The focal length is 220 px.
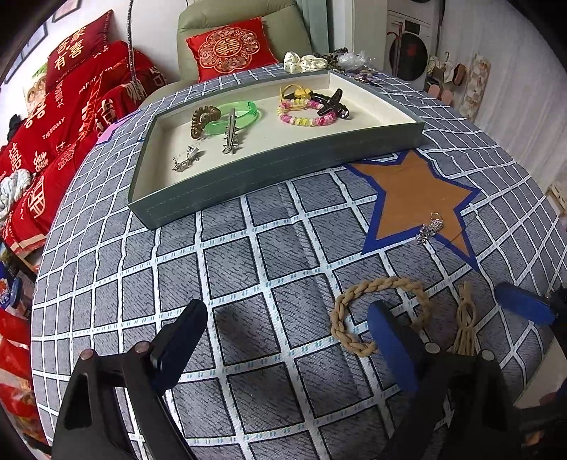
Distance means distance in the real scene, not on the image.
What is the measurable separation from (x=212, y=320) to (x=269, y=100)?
1.007ft

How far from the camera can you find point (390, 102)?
0.670 ft

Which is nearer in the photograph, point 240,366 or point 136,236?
point 240,366

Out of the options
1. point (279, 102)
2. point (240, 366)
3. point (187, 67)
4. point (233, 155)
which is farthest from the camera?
point (187, 67)

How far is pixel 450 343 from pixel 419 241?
0.08 metres

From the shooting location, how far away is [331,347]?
0.353ft

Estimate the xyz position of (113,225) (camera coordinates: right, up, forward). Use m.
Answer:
(-0.178, 0.017, 0.173)

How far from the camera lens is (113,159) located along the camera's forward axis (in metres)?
0.26

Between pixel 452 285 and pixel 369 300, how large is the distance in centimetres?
6.6

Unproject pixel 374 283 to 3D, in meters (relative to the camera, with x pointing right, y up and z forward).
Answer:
(0.053, -0.025, 0.123)

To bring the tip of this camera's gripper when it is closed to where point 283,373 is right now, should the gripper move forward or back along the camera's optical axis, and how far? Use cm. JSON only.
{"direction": "back", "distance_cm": 2.8}

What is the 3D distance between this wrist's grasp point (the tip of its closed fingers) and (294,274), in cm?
1.6

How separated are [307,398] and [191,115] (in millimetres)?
358

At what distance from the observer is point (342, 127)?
220 mm

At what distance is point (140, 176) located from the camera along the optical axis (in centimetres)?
16.5

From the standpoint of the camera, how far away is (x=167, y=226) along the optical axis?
16.4 centimetres

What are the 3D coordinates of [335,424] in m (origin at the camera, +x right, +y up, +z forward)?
(0.026, -0.097, 0.084)

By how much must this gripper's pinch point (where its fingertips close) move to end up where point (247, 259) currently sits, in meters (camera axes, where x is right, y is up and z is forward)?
(-0.025, 0.024, 0.010)

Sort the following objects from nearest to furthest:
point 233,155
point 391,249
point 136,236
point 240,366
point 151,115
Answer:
1. point 240,366
2. point 391,249
3. point 136,236
4. point 233,155
5. point 151,115

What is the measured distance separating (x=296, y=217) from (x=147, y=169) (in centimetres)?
16.2

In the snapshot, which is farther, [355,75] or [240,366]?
[355,75]

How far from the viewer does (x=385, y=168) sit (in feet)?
0.59

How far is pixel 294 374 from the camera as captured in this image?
10.2 cm

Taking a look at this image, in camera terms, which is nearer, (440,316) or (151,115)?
(440,316)

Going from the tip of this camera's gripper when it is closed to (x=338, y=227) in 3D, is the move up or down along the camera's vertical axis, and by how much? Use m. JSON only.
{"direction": "up", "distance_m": 0.045}

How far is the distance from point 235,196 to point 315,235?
75 mm

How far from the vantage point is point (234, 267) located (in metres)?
0.14
